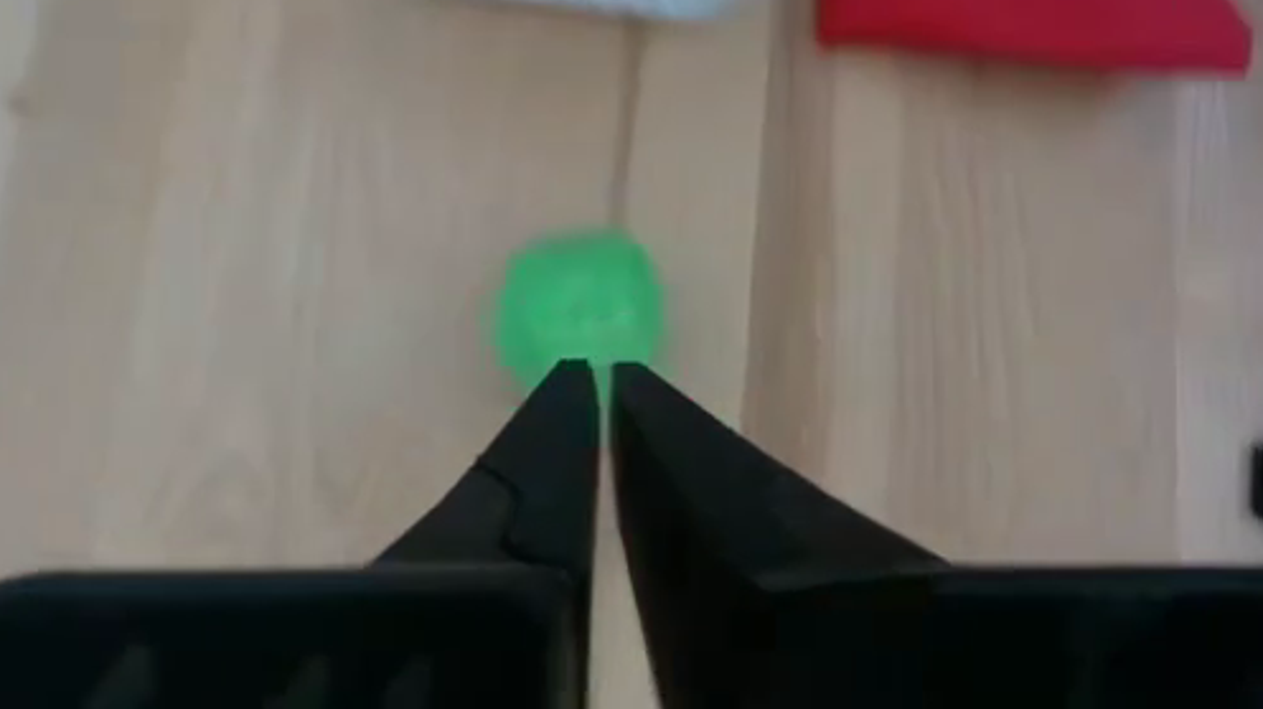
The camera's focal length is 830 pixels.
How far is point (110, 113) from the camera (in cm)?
25.7
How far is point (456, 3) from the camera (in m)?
0.268
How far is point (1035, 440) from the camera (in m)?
0.260
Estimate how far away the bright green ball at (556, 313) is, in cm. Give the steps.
Actual size ~ 4.5 cm
Opposite edges: (499, 313), (661, 313)
Apparent size = 661 - 499 = 162 px
Distance = focal length * actual size / apparent size = 830 * 4.5 / 162 = 23.1 cm
